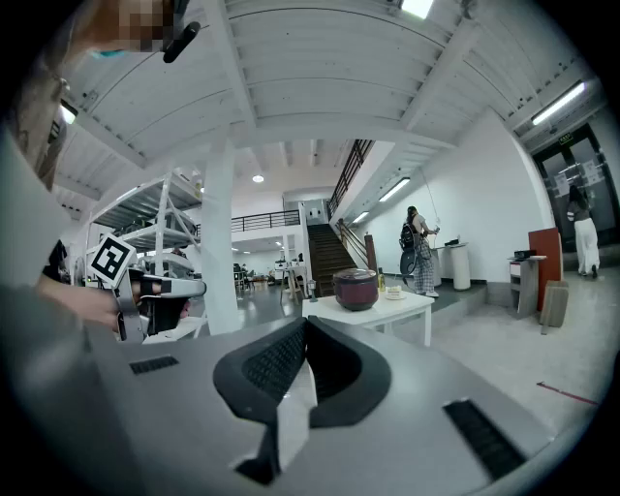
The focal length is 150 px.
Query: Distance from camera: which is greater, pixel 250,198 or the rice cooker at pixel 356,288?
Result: Pixel 250,198
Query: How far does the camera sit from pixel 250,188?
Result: 25.3 ft
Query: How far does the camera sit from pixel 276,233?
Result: 24.1 ft
